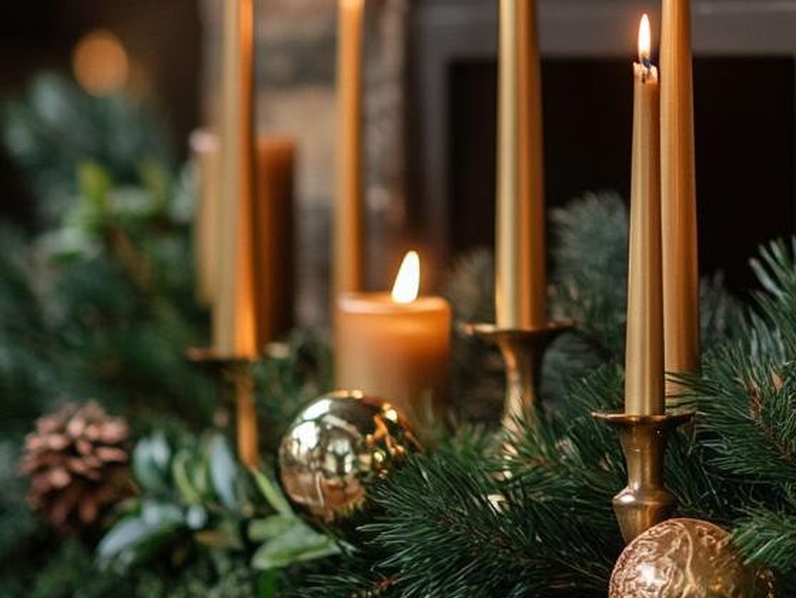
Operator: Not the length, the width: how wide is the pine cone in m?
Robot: Approximately 0.06 meters.
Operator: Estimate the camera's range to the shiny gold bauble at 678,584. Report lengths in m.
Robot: Approximately 1.30 meters.
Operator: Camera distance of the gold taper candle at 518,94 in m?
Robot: Approximately 1.47 meters.
